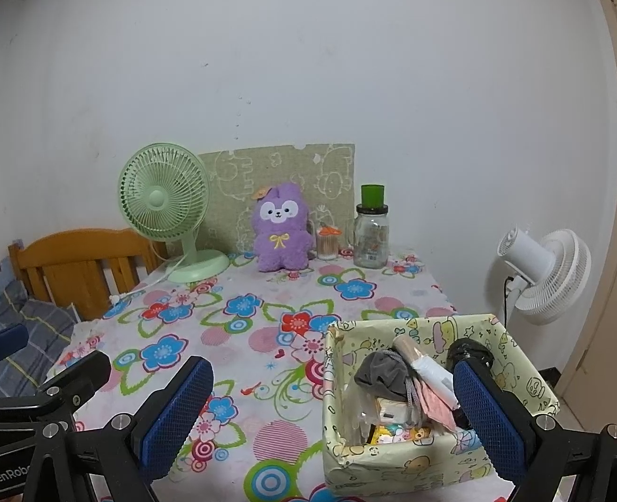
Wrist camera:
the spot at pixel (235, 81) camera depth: 26.1 in
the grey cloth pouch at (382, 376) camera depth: 9.4 in
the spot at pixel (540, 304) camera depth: 21.9 in
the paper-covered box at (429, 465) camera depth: 5.9 in
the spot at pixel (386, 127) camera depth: 27.1 in
